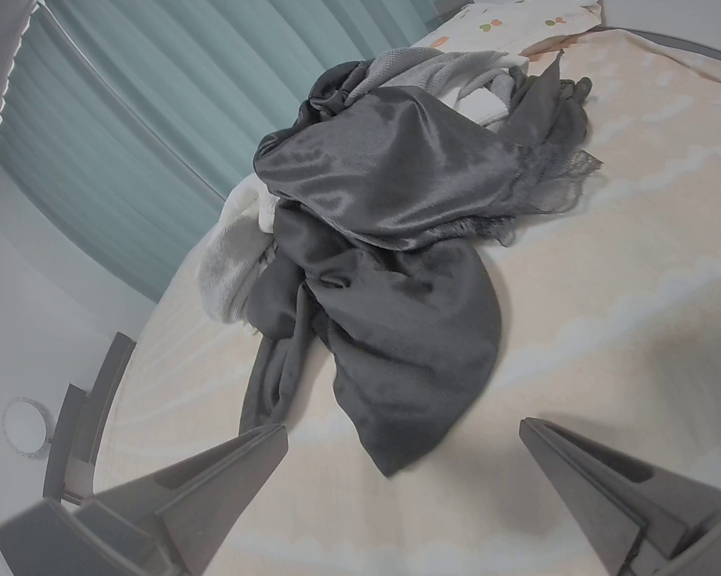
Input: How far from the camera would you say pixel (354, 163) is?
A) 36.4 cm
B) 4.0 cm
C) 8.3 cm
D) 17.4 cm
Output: D) 17.4 cm
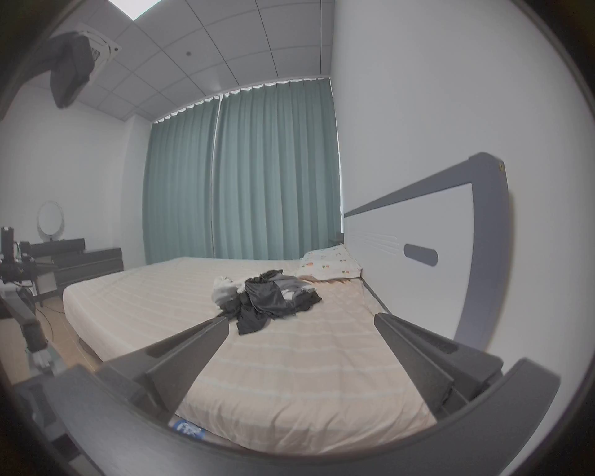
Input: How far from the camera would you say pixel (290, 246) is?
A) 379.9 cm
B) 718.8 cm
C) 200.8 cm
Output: C) 200.8 cm
